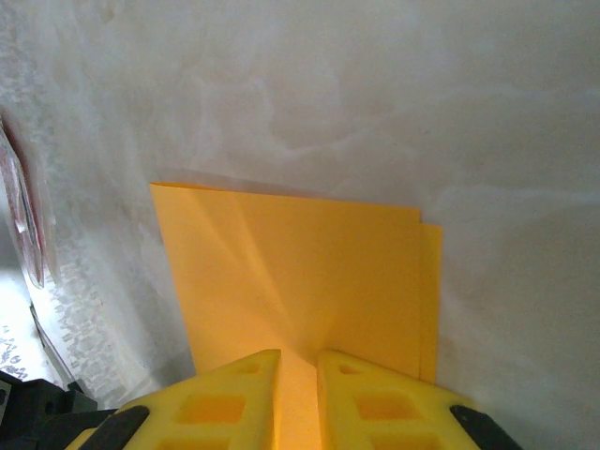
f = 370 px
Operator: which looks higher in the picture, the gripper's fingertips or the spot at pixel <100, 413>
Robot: the gripper's fingertips
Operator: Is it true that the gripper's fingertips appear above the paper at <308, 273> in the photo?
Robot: no
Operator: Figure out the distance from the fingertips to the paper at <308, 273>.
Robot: 26mm
